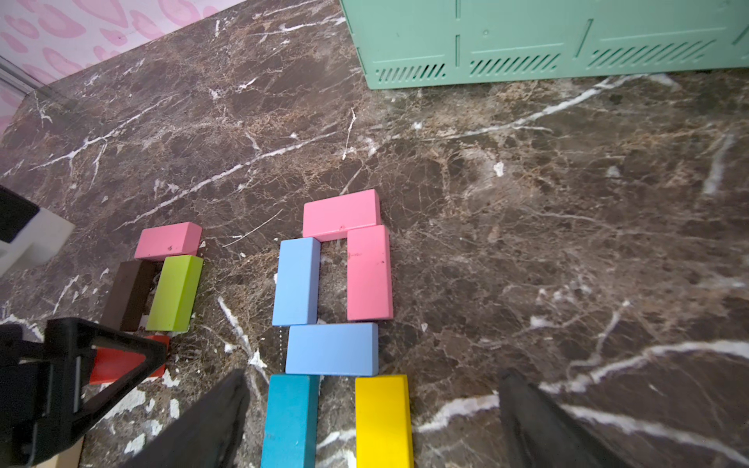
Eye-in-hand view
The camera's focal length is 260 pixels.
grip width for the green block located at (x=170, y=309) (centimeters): 3
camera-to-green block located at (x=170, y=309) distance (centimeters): 22
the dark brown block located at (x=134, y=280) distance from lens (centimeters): 24
